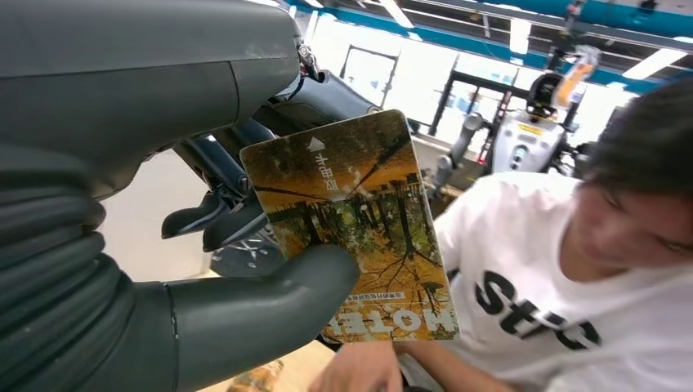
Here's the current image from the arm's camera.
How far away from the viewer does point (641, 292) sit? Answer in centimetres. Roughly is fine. 47 centimetres.
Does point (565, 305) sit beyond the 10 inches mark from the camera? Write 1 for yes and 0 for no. 1
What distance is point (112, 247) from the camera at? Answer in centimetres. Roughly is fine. 47 centimetres.
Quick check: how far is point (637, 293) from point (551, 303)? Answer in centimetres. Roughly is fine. 11 centimetres.
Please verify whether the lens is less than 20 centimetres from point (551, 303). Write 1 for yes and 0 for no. 0
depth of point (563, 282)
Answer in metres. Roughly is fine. 0.52 metres.
